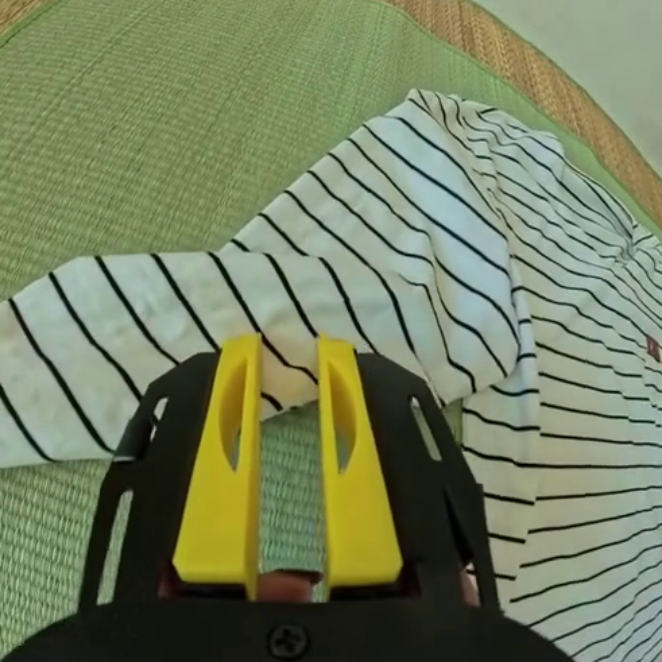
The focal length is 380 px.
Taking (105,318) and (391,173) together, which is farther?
(391,173)

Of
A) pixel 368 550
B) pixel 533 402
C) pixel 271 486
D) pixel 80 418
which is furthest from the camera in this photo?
pixel 533 402

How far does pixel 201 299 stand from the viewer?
0.664 ft

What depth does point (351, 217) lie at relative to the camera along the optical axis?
0.268m

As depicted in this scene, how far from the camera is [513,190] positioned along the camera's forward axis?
371 mm

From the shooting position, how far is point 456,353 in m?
0.256

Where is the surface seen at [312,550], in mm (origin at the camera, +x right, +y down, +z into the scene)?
(-8, 125, 195)

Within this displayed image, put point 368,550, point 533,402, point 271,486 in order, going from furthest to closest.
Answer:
1. point 533,402
2. point 271,486
3. point 368,550

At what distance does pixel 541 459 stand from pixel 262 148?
1.091ft

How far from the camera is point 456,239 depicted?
0.286 m

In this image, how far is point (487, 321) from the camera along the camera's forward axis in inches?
10.77

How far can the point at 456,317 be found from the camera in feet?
0.867

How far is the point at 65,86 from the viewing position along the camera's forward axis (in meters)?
0.214

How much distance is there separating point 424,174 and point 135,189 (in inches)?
8.90

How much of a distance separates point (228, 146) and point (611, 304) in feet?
1.481

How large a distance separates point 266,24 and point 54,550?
47.2 centimetres

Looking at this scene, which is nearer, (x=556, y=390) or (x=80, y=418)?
(x=80, y=418)

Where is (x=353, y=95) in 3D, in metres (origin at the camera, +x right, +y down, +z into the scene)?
(0.026, -0.222, 0.323)

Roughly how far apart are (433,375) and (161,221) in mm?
201

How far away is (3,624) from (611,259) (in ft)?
2.227

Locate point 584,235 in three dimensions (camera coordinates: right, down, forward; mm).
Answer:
(320, -122, 416)

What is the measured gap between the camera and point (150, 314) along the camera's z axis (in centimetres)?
19.1

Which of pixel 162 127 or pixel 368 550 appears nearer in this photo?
pixel 368 550
